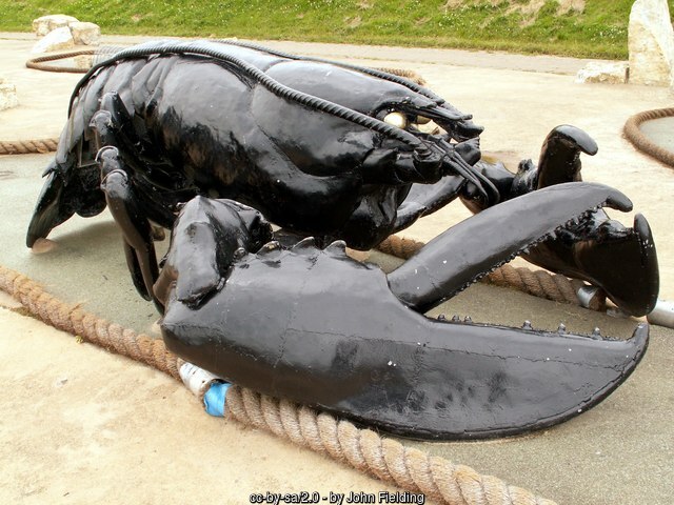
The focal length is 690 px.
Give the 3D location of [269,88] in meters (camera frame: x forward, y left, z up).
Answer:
(2.28, 0.22, 0.54)

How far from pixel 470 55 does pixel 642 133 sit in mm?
7643

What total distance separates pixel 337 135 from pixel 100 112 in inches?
42.9

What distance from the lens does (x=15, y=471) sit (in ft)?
6.93

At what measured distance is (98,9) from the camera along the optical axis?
23.7 m

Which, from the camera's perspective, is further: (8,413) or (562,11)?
(562,11)

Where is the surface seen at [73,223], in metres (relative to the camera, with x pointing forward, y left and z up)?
(4.43, 1.69, 0.19)

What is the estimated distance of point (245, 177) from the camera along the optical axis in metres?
2.37

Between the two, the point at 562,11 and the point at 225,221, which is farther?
the point at 562,11

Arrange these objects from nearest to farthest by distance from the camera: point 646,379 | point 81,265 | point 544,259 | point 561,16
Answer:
point 646,379 < point 544,259 < point 81,265 < point 561,16

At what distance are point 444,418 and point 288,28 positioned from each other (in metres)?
18.4

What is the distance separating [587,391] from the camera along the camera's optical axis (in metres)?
1.83

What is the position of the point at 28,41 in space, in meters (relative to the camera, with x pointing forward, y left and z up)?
(19.30, 8.58, 5.88)

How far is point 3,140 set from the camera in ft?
23.4

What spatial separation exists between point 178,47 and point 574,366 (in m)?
1.87

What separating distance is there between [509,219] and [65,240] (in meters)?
3.07

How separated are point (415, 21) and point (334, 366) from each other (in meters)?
17.2

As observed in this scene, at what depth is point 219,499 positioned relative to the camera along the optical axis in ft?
6.27

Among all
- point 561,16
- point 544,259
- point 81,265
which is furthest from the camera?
point 561,16

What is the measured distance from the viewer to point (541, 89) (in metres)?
9.47

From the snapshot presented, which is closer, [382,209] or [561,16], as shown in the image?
[382,209]

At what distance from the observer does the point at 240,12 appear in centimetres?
2094

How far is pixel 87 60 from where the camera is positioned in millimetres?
12719
